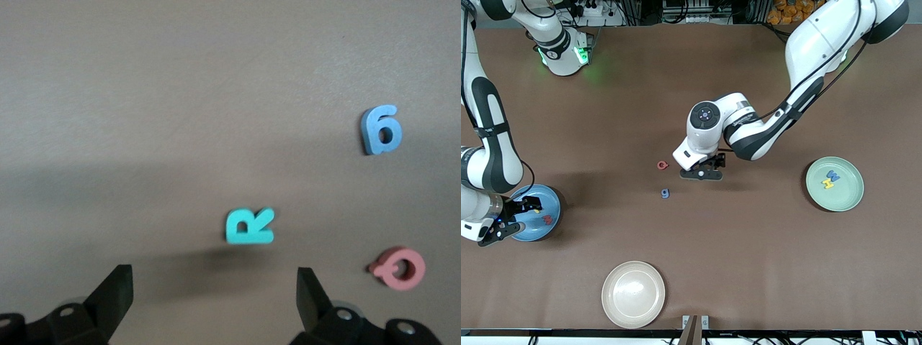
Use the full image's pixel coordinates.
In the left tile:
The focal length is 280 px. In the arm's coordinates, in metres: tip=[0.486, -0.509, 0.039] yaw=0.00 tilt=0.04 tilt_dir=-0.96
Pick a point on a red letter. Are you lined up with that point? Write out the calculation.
Red letter: at (398, 267)
Spot straight below the gripper: (217, 251)
Gap right in the picture: about 0.138 m
Gap up in the picture: about -0.017 m
Picture right, in the arm's axes = (cos(yaw), sin(yaw)) = (cos(0.00), sin(0.00)) = (1.000, 0.000)
Picture up, in the arm's axes = (-sin(yaw), cos(yaw)) = (0.000, 1.000)
Move = gap right * picture right + gap up * picture up = 0.138 * (1.000, 0.000) + (-0.017) * (0.000, 1.000) = (0.138, -0.017) m
New position = tip + move = (0.486, -0.509) + (0.138, -0.017) = (0.624, -0.526) m
Length of the move = sqrt(0.138^2 + (-0.017)^2) = 0.139 m
Lined up (within 0.02 m)? 0.139 >= 0.02, so no
